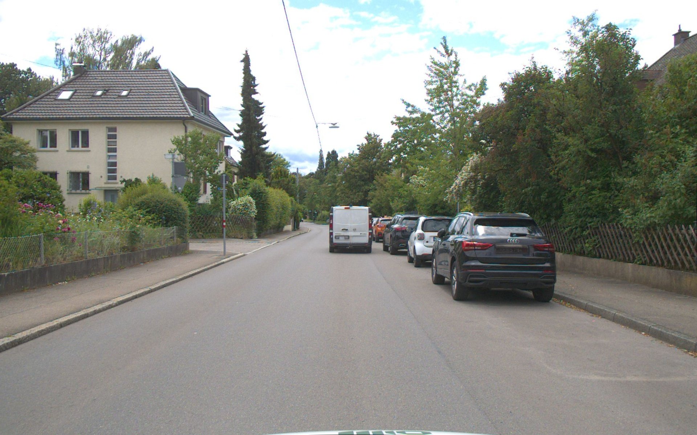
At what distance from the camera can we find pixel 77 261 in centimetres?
1299

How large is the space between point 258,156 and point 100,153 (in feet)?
59.8

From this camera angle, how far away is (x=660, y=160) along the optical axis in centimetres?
1134

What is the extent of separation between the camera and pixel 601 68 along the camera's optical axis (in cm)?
1321

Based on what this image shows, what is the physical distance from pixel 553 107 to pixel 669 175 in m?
3.76

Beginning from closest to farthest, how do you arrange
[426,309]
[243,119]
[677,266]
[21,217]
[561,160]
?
1. [426,309]
2. [677,266]
3. [21,217]
4. [561,160]
5. [243,119]

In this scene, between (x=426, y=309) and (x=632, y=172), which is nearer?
(x=426, y=309)

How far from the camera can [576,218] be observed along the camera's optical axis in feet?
49.9

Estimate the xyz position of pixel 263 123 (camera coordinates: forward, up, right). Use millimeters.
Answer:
(58043, 8573, -9033)

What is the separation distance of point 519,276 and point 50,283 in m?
8.92

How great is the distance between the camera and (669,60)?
40.6 feet

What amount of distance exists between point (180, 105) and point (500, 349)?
119 ft

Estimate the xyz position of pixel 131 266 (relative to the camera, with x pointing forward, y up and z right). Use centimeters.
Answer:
(1597, -138, -606)

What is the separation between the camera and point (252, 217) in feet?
126

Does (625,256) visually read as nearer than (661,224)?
No

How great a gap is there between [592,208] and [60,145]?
35.3m

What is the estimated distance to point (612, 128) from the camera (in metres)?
13.9

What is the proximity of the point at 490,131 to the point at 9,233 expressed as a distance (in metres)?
13.6

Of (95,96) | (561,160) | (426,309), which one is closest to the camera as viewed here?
(426,309)

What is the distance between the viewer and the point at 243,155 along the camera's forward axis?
56252mm

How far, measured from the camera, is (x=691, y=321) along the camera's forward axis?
7.70 meters

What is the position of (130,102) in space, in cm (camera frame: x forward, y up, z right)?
(3982, 724, -1521)

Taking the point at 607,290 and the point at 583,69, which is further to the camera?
the point at 583,69
